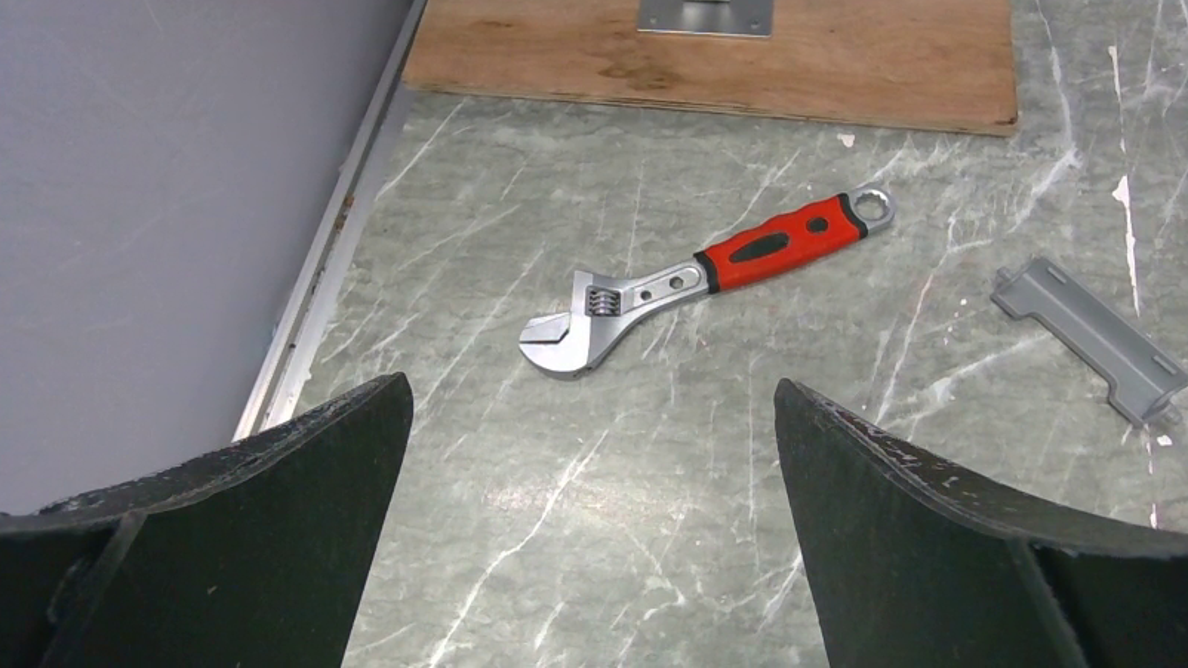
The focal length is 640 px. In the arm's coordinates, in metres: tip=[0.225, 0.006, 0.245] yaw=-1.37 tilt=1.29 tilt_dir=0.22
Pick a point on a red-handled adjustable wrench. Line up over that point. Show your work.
Red-handled adjustable wrench: at (568, 342)
Spot straight below the gripper: (627, 508)
Error right in the image ≈ -0.036 m
Error up in the image ≈ 0.097 m
Image right, in the arm's axes = (cos(yaw), sin(yaw)) = (cos(-1.37), sin(-1.37)) = (0.199, -0.980)
Image up, in the arm's axes = (-sin(yaw), cos(yaw)) = (0.980, 0.199)
Move = error right * image right + error up * image up = -0.036 * (0.199, -0.980) + 0.097 * (0.980, 0.199) = (0.088, 0.055) m
New position = tip + move = (0.225, 0.006) + (0.088, 0.055) = (0.313, 0.061) m
Distance to move = sqrt(0.088^2 + 0.055^2) = 0.104 m
Lined up to begin with (within 0.02 m)? 0.104 >= 0.02, so no
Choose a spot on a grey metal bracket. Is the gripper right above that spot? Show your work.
Grey metal bracket: at (671, 15)
Spot straight below the gripper: (627, 508)
Error right in the image ≈ 0.032 m
Error up in the image ≈ 0.355 m
Image right, in the arm's axes = (cos(yaw), sin(yaw)) = (cos(-1.37), sin(-1.37)) = (0.199, -0.980)
Image up, in the arm's axes = (-sin(yaw), cos(yaw)) = (0.980, 0.199)
Move = error right * image right + error up * image up = 0.032 * (0.199, -0.980) + 0.355 * (0.980, 0.199) = (0.354, 0.039) m
New position = tip + move = (0.225, 0.006) + (0.354, 0.039) = (0.579, 0.045) m
Distance to move = sqrt(0.354^2 + 0.039^2) = 0.356 m
Lined up (within 0.02 m)? 0.356 >= 0.02, so no
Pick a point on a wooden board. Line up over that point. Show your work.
Wooden board: at (886, 52)
Spot straight below the gripper: (627, 508)
Error right in the image ≈ 0.185 m
Error up in the image ≈ 0.313 m
Image right, in the arm's axes = (cos(yaw), sin(yaw)) = (cos(-1.37), sin(-1.37)) = (0.199, -0.980)
Image up, in the arm's axes = (-sin(yaw), cos(yaw)) = (0.980, 0.199)
Move = error right * image right + error up * image up = 0.185 * (0.199, -0.980) + 0.313 * (0.980, 0.199) = (0.344, -0.119) m
New position = tip + move = (0.225, 0.006) + (0.344, -0.119) = (0.569, -0.113) m
Distance to move = sqrt(0.344^2 + (-0.119)^2) = 0.364 m
Lined up to begin with (within 0.02 m)? 0.364 >= 0.02, so no
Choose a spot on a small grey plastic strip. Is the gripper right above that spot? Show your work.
Small grey plastic strip: at (1039, 294)
Spot straight below the gripper: (627, 508)
Error right in the image ≈ 0.252 m
Error up in the image ≈ 0.125 m
Image right, in the arm's axes = (cos(yaw), sin(yaw)) = (cos(-1.37), sin(-1.37)) = (0.199, -0.980)
Image up, in the arm's axes = (-sin(yaw), cos(yaw)) = (0.980, 0.199)
Move = error right * image right + error up * image up = 0.252 * (0.199, -0.980) + 0.125 * (0.980, 0.199) = (0.173, -0.222) m
New position = tip + move = (0.225, 0.006) + (0.173, -0.222) = (0.398, -0.216) m
Distance to move = sqrt(0.173^2 + (-0.222)^2) = 0.281 m
Lined up (within 0.02 m)? 0.281 >= 0.02, so no
